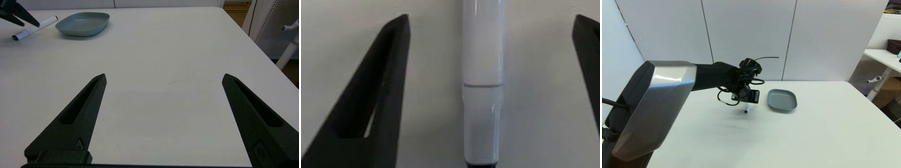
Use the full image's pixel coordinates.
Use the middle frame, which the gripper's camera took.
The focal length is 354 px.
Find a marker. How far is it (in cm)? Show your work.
Position in the image: (485, 5)
Edge pixels: (462, 6), (504, 7)
Size in pixels = sqrt((504 - 462)^2 + (7 - 6)^2) = 42 px
Real size ≈ 1.7 cm
Depth = focal length * real size / size in pixels = 354 * 1.7 / 42 = 14.3 cm
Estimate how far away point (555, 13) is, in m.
0.158
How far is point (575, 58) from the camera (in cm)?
16.1
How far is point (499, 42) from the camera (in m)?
0.150
